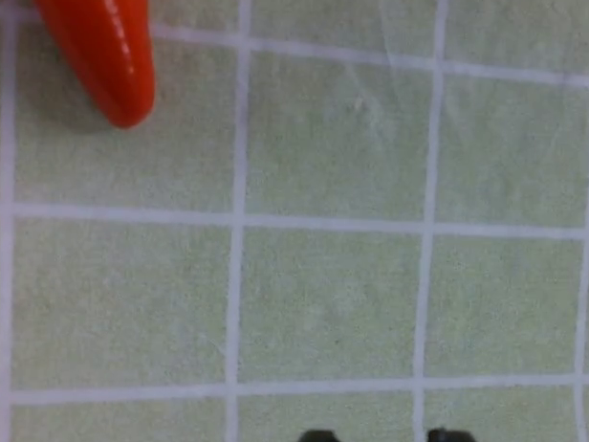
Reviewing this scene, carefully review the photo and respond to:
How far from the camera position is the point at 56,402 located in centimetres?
18.7

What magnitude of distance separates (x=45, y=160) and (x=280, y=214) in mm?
51

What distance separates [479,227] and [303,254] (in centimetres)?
4.7

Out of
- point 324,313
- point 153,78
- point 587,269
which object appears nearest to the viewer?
point 153,78

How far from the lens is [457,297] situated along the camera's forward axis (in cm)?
21.4

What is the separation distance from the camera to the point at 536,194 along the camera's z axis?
219mm

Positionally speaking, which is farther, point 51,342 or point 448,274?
point 448,274

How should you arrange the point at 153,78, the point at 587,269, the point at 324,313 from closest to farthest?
the point at 153,78 < the point at 324,313 < the point at 587,269

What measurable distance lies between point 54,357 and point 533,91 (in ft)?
0.428

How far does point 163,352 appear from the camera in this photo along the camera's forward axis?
0.193m

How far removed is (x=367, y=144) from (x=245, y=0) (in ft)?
0.138

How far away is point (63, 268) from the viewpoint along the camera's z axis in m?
0.187

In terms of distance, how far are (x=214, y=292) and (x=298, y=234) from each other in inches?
0.92

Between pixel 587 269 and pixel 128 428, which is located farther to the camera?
pixel 587 269

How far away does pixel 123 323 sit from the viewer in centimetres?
19.1

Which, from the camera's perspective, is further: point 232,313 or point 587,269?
point 587,269

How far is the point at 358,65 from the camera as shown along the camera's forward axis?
0.667 ft

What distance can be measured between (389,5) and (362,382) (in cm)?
9.0

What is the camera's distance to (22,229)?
0.184 meters

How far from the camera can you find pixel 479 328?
0.216 meters

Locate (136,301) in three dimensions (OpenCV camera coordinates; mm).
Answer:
(-34, 18, 191)

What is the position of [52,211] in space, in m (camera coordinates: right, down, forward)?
(-0.050, -0.002, 0.186)

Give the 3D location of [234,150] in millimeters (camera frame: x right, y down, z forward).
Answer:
(-13, -16, 196)
